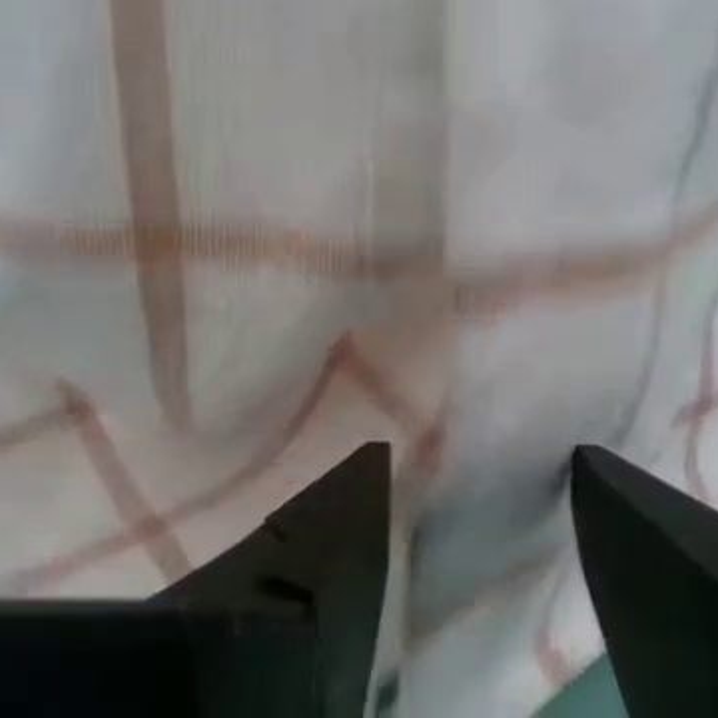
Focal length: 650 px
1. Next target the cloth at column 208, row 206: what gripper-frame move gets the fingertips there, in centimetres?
5.6 left, 3.8 up, 4.9 forward
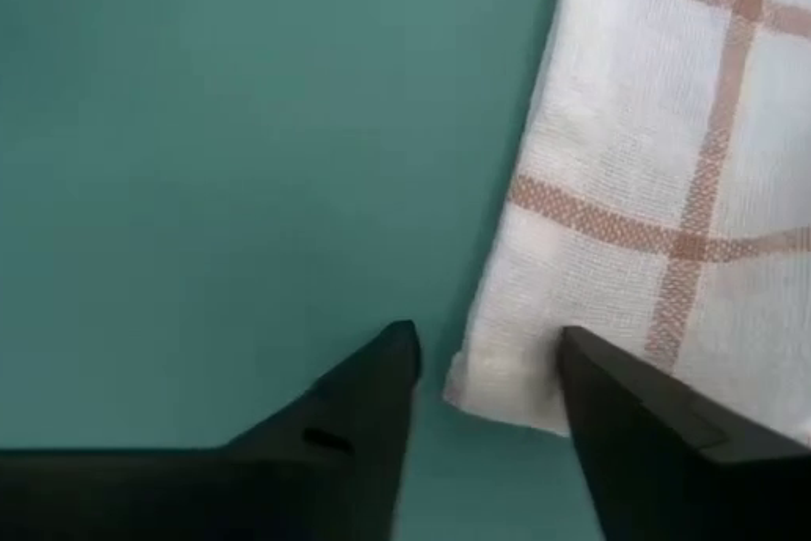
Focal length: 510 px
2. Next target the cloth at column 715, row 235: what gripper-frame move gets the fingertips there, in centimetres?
5.5 right, 2.0 up, 1.7 forward
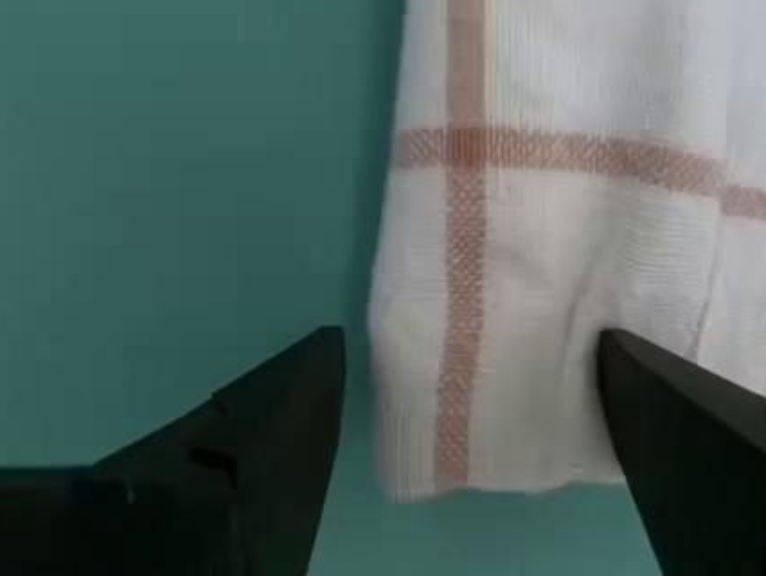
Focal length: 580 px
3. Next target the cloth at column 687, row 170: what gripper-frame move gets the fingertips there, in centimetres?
4.0 right, 3.2 up, 1.1 forward
